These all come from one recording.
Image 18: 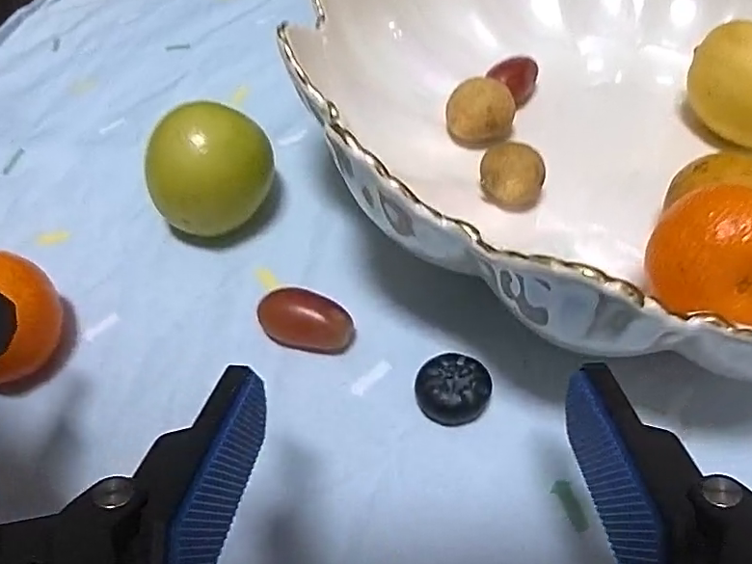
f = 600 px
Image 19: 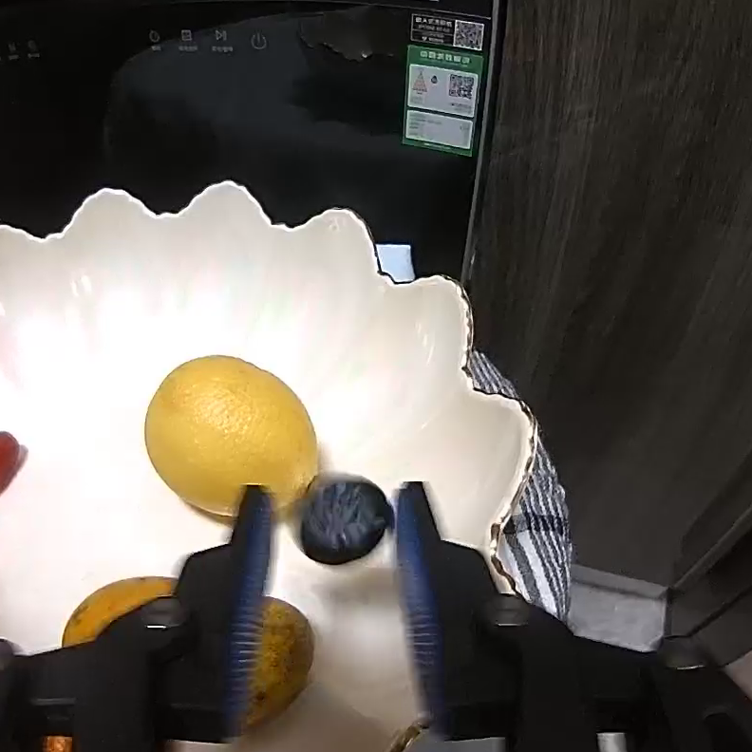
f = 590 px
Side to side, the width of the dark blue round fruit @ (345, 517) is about 1.9 cm.
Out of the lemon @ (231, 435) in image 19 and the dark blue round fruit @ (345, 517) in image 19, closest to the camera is the dark blue round fruit.
